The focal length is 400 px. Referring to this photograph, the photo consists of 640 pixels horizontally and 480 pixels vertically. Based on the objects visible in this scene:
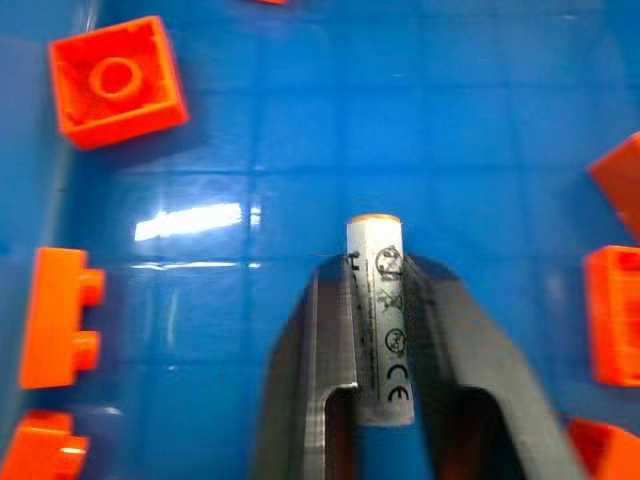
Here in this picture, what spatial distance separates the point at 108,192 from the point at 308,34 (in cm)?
8.9

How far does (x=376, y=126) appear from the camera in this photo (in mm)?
133

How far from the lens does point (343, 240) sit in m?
0.122

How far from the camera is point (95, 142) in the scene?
0.123 metres

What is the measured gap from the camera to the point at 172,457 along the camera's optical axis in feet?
0.350

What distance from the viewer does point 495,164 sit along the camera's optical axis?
5.10 inches

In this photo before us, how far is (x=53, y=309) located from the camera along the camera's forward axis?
97mm

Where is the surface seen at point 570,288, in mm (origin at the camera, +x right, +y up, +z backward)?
(78, -15, -119)

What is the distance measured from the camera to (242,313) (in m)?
0.117

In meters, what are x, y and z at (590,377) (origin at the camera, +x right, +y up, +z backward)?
(0.080, -0.040, -0.113)

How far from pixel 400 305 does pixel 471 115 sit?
0.258 ft

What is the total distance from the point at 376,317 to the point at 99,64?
0.373 ft

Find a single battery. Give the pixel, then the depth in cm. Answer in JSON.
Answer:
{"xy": [380, 318], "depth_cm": 9.3}

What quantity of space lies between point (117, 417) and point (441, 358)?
0.305 ft

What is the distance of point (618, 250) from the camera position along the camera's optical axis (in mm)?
111
